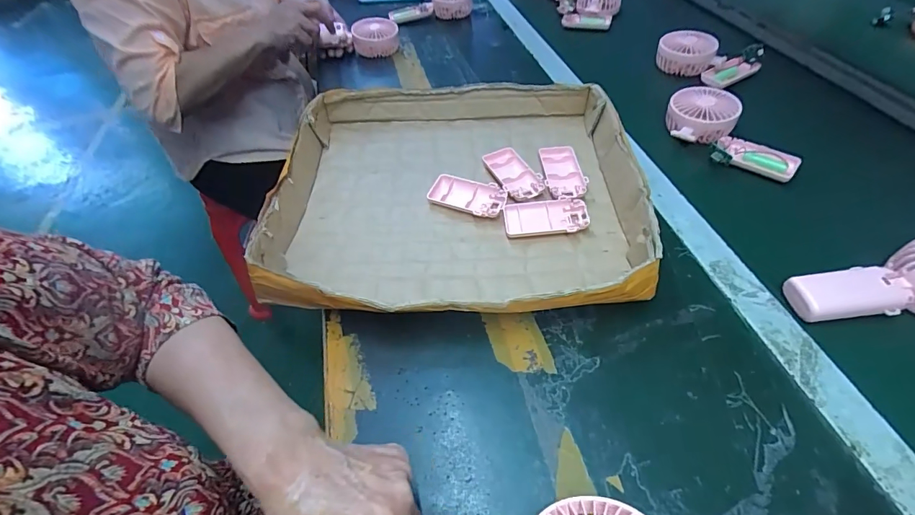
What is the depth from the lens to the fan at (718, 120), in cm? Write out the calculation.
Opposite edges: (670, 97), (797, 170)
Real size parallel to the image plane ~ 19.3 cm
Size in pixels = sqrt((797 - 670)**2 + (170 - 97)**2) = 146 px
Focal length ~ 420 px
Depth = focal length * real size / size in pixels = 420 * 19.3 / 146 = 55.5 cm
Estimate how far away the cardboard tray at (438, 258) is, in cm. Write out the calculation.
Opposite edges: (250, 234), (660, 234)
Real size parallel to the image plane ~ 48.6 cm
Size in pixels = 660 - 250 = 410 px
Depth = focal length * real size / size in pixels = 420 * 48.6 / 410 = 49.8 cm
